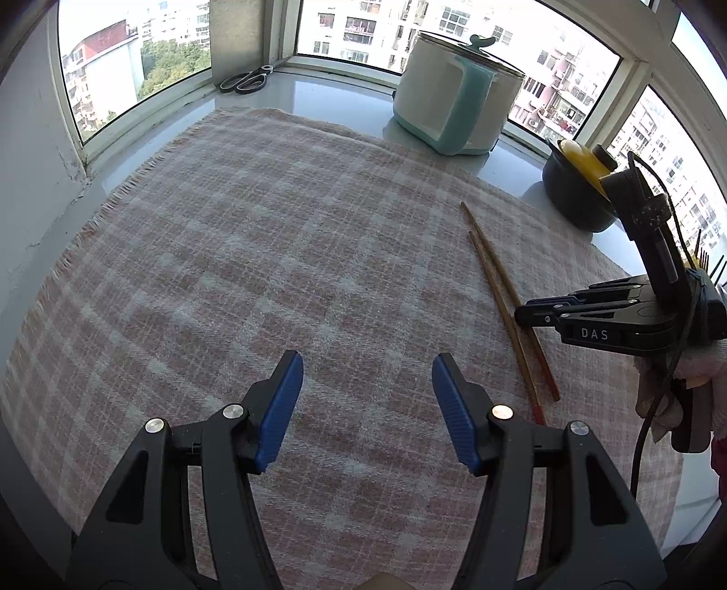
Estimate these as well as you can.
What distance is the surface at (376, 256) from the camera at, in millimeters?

I'd say 225 mm.

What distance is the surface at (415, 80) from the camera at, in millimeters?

I'd say 289 mm.

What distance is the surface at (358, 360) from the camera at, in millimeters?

I'd say 180 mm.

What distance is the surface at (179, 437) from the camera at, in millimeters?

I'd say 64 mm.

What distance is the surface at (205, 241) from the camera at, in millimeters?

I'd say 202 mm.

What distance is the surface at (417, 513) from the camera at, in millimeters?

I'd say 132 mm.

